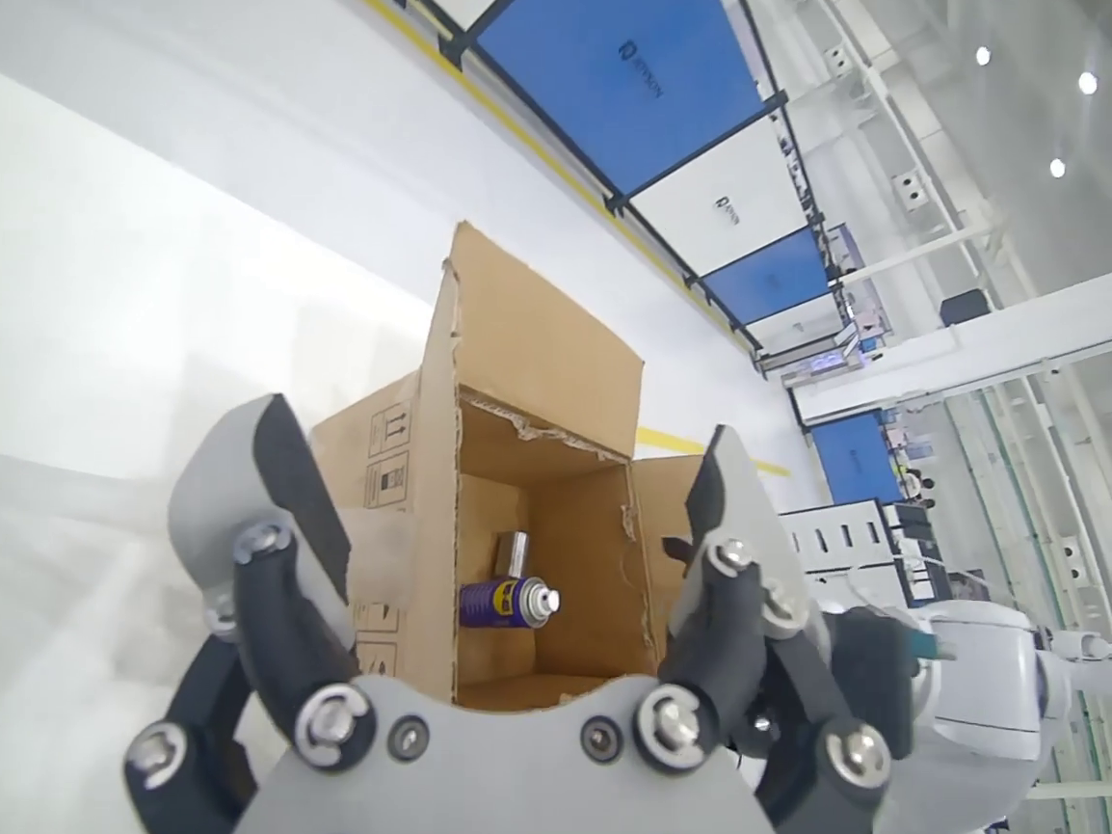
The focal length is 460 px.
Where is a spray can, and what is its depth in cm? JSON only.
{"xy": [499, 603], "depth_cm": 43.4}
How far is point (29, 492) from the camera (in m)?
0.265
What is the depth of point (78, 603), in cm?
26.7
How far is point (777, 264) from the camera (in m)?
3.836
